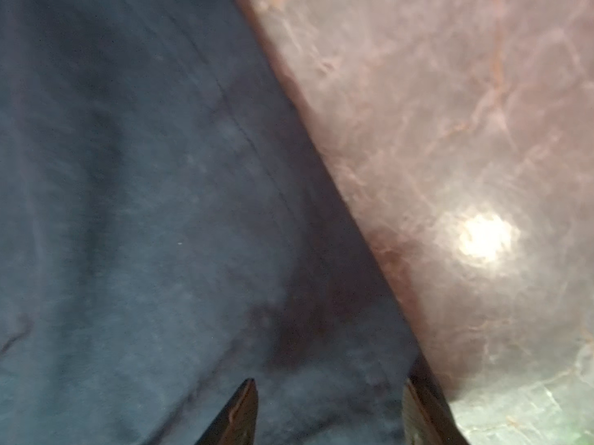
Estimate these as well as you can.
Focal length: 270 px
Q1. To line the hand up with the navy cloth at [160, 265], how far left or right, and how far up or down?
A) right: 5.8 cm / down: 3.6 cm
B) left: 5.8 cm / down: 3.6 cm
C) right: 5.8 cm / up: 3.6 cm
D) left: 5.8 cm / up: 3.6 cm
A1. D) left: 5.8 cm / up: 3.6 cm

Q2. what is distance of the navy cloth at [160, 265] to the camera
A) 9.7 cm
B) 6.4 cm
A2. A) 9.7 cm

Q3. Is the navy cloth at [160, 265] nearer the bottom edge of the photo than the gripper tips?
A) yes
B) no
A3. B) no

